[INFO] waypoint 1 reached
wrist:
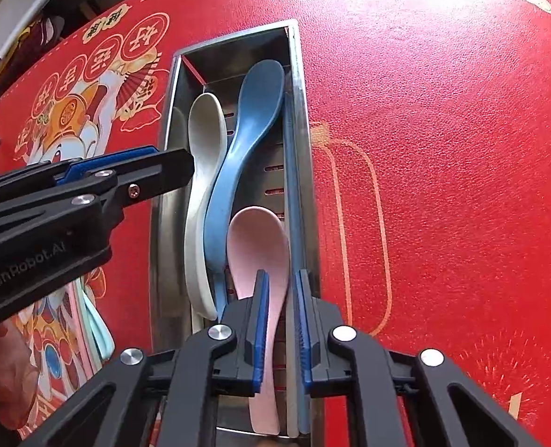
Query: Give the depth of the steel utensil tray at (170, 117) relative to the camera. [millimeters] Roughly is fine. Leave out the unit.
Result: 173
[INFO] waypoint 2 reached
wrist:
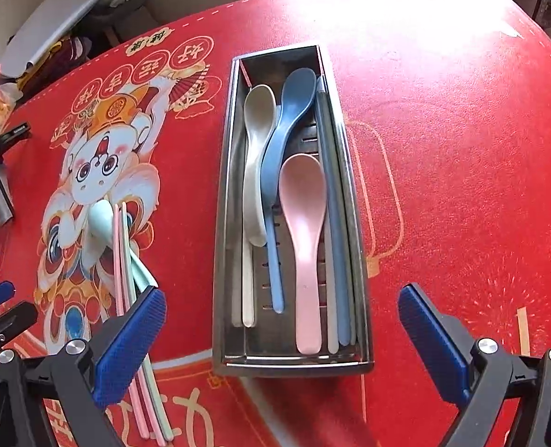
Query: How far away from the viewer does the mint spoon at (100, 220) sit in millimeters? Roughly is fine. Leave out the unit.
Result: 258
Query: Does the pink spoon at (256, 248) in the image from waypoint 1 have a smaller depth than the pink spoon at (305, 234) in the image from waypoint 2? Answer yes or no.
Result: yes
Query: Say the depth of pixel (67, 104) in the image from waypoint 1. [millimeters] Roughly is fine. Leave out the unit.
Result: 284
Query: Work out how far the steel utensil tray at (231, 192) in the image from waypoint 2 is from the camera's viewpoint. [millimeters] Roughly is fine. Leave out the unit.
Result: 212
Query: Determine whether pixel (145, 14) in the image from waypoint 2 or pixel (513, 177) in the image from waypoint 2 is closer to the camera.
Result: pixel (513, 177) in the image from waypoint 2
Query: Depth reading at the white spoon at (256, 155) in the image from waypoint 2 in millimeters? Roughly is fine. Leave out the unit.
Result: 232
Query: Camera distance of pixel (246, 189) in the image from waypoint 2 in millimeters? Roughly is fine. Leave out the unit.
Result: 221
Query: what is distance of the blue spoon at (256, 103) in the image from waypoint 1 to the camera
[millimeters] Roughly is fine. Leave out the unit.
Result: 185
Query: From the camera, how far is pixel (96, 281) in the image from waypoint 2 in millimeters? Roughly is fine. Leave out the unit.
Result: 255
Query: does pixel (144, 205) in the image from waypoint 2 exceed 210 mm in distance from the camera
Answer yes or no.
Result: yes
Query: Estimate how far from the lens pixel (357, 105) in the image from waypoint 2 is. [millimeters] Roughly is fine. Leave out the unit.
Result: 257
